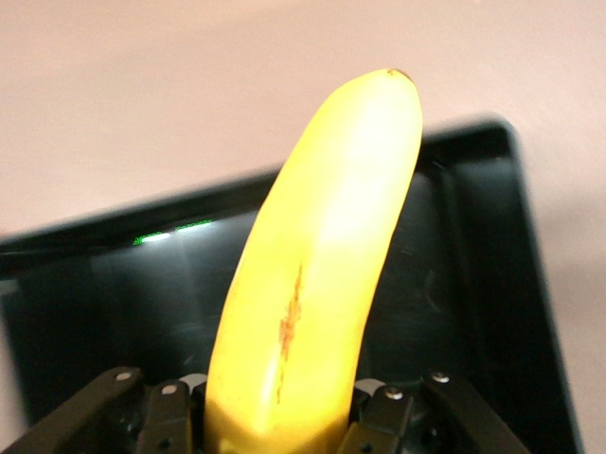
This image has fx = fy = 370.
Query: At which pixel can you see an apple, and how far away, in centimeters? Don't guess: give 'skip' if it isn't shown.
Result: skip
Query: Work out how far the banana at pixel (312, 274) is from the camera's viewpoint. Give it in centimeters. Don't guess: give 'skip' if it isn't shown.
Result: 10.2 cm
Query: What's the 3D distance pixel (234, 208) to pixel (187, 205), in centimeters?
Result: 6.4 cm
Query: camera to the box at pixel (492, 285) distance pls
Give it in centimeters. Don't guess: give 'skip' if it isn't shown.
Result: 25.9 cm
